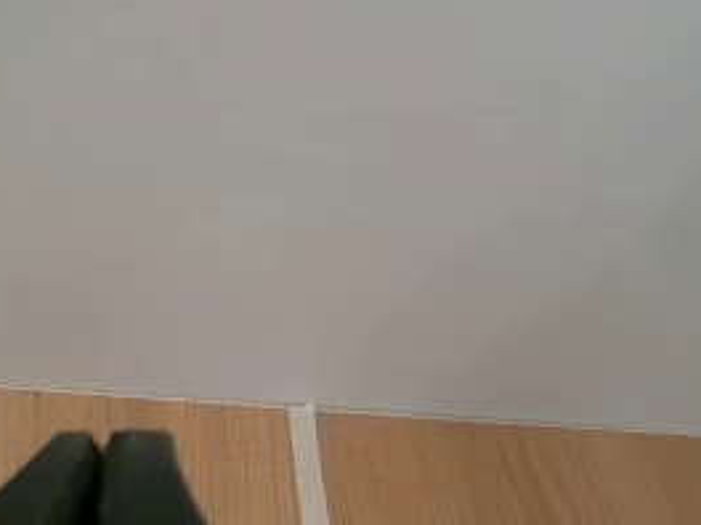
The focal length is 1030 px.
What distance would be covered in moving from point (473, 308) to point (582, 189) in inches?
2.88

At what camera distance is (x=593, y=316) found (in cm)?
44.7

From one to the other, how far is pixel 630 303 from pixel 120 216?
21.6 centimetres

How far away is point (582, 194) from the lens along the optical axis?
0.39m

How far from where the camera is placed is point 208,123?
333 mm

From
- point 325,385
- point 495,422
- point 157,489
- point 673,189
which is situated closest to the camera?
point 157,489

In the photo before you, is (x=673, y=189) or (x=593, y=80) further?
(x=673, y=189)

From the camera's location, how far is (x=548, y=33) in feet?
1.07

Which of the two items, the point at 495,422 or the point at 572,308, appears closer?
the point at 572,308

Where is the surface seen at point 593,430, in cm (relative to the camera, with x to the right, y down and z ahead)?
(11.4, 8.0, 51.3)

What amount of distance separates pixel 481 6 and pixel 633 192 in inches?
4.36

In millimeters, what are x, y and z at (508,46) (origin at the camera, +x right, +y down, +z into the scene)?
(49, -69, 329)

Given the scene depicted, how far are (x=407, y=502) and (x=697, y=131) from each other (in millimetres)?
195

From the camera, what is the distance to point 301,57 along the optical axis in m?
0.32

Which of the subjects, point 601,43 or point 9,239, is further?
point 9,239

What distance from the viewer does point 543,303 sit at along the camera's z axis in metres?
0.44

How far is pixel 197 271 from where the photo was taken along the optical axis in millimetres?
389

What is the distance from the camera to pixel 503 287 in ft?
1.39

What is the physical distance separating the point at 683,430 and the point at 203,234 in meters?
0.28

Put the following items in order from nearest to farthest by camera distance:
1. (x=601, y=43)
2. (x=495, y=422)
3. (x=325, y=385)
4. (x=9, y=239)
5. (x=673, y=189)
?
(x=601, y=43) → (x=9, y=239) → (x=673, y=189) → (x=325, y=385) → (x=495, y=422)

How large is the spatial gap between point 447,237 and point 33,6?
0.18m

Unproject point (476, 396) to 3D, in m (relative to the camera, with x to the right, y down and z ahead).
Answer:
(0.056, 0.060, 0.483)

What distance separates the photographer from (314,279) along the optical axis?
40.3 centimetres
